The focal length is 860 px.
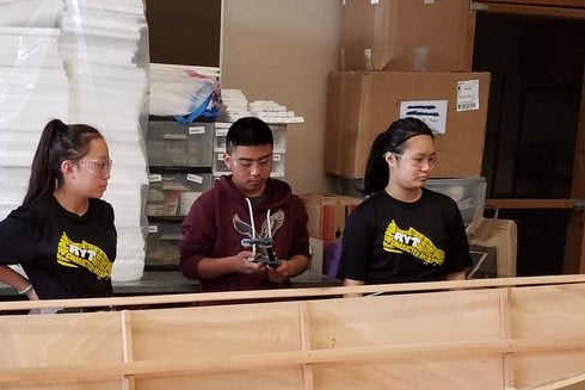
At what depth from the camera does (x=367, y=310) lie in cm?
268

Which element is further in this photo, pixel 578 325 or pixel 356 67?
pixel 356 67

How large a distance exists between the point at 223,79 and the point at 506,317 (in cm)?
206

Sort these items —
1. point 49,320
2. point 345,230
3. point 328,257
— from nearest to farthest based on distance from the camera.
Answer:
point 49,320 < point 345,230 < point 328,257

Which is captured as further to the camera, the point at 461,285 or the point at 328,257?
the point at 328,257

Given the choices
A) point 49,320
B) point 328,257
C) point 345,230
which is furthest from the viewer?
point 328,257

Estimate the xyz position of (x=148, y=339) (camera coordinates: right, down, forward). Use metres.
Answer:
(-0.42, 0.42, 2.47)

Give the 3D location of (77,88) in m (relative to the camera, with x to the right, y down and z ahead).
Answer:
(-0.85, -0.42, 3.37)

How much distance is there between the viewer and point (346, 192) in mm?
4337

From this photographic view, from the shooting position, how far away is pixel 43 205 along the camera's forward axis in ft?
8.38

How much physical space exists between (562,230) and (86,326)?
11.5 ft

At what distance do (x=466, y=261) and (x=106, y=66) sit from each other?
5.15 ft

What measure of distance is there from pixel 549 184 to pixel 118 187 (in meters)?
2.76

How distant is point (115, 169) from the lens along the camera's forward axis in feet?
11.1

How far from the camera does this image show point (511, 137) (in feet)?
16.5

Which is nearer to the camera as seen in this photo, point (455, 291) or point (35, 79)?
point (455, 291)

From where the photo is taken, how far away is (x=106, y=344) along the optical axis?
242 cm

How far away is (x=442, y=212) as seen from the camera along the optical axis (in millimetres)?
2985

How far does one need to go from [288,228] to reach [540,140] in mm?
2437

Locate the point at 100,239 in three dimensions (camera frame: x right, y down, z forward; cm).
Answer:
(-60, 14, 267)

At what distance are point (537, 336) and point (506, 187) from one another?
7.61 feet

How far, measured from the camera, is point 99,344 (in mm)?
2416

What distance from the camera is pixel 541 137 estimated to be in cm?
508
